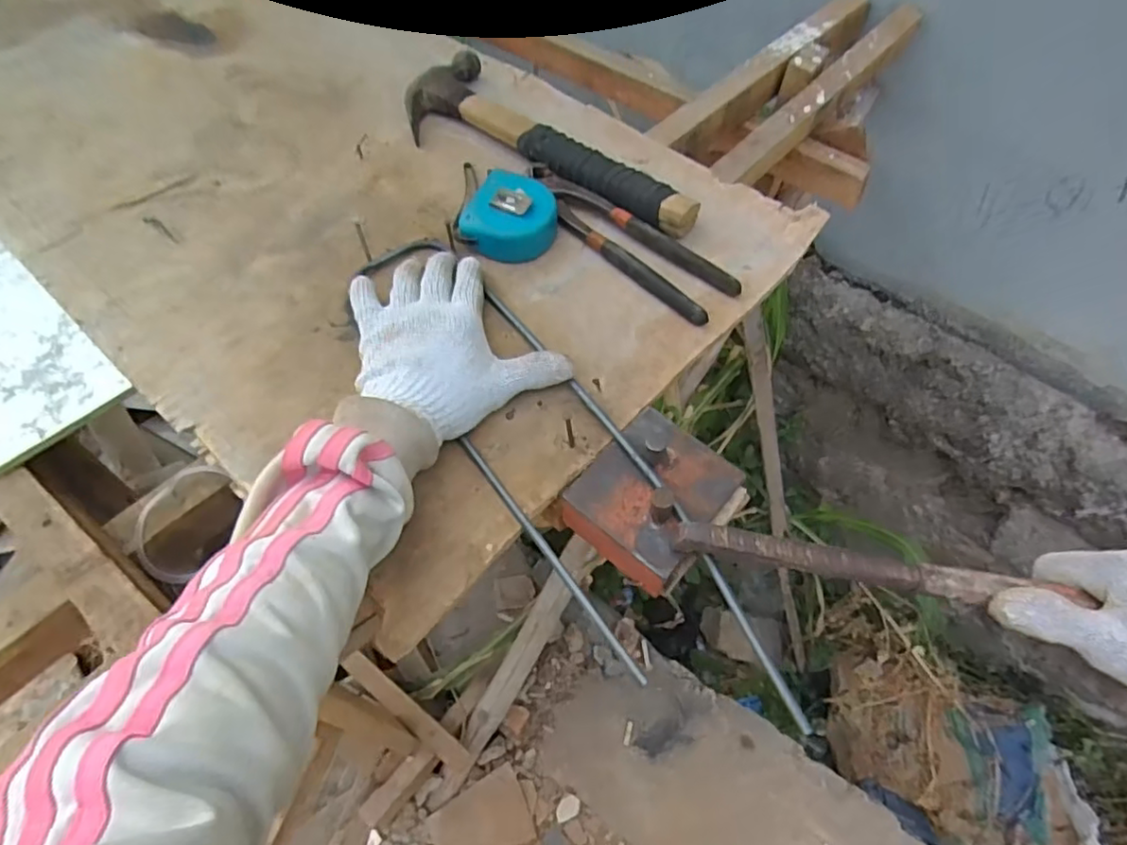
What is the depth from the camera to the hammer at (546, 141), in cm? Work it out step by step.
Edge pixels: (404, 99), (699, 205)
Real size across the view ≈ 30.0 cm
Size in pixels = √((699 - 404)² + (205 - 99)²) = 313 px
Focal length ≈ 630 px
Depth = focal length × real size / size in pixels = 630 × 30.0 / 313 = 60.4 cm
